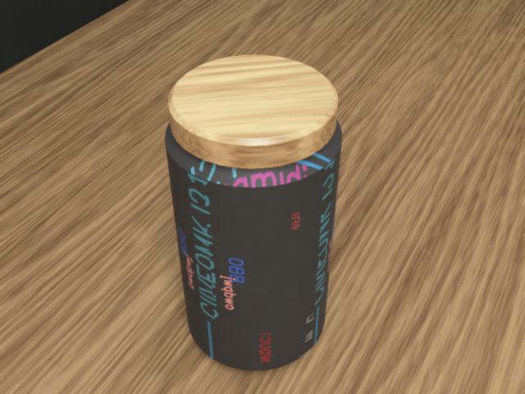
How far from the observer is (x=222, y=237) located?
0.271 m

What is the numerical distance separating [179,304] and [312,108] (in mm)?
167

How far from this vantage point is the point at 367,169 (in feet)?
1.546

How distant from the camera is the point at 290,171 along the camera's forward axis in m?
0.253

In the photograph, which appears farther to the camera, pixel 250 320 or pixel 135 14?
pixel 135 14

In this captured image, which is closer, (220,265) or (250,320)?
(220,265)

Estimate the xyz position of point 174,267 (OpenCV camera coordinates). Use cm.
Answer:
(-5.5, 4.4, 39.5)

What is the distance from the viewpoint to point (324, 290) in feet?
1.060

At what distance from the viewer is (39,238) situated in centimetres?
41.5

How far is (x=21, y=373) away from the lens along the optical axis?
33.5cm

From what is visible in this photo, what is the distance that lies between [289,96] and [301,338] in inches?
5.14

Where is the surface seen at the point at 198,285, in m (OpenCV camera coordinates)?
(-0.031, 0.043, 0.303)

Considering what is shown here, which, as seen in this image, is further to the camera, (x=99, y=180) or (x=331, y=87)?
(x=99, y=180)

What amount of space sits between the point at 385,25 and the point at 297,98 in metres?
0.437

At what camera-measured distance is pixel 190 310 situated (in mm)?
328

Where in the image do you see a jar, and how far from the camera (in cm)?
(254, 205), 25.6 cm

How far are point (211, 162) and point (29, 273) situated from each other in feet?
0.647

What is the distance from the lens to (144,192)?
45.1cm
